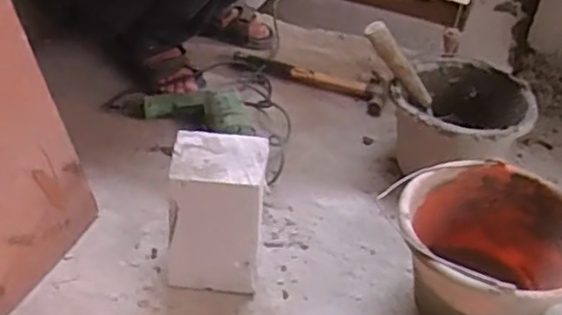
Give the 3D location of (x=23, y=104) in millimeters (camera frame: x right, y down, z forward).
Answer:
(-330, -68, 852)

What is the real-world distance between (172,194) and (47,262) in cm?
22.9

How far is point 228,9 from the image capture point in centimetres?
144.5

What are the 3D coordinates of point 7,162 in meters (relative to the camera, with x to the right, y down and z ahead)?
(-0.342, 0.006, 0.832)

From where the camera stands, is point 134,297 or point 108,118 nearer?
point 134,297

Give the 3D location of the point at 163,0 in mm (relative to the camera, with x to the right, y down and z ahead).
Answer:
(-206, -276, 1162)

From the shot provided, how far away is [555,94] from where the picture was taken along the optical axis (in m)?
1.303

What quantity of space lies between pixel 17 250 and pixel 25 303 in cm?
7.0

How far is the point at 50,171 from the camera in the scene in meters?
0.896

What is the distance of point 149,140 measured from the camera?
116.3cm

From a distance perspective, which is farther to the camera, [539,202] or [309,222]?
[309,222]

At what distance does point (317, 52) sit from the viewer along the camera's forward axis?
1.483 metres

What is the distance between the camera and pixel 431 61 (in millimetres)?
1209

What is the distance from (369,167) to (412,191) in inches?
11.61

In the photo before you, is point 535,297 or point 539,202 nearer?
point 535,297

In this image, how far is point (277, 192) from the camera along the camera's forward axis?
106.8cm

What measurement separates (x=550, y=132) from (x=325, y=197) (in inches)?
20.05

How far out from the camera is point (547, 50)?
126.7 cm

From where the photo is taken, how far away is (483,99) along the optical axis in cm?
116.3

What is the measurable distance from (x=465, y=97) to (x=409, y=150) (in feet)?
0.688

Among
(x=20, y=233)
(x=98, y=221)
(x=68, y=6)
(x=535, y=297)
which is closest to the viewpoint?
(x=535, y=297)

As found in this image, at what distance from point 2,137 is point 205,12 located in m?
0.449

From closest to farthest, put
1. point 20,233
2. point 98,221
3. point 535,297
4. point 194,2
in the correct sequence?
point 535,297
point 20,233
point 98,221
point 194,2
